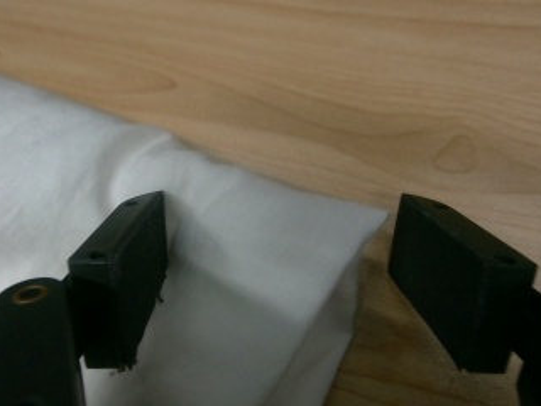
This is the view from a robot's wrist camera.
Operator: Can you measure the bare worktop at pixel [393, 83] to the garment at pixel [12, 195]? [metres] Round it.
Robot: Close to 0.16 metres.
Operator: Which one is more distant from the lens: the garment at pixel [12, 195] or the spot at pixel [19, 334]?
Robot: That would be the garment at pixel [12, 195].
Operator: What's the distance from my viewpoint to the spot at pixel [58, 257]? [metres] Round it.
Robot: The camera is 0.12 metres from the spot at pixel [58, 257].
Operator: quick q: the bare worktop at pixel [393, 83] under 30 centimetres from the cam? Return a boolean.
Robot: True
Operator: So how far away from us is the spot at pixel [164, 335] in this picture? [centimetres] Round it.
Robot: Depth: 10 centimetres.
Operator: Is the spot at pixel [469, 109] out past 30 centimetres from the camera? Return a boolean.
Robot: False
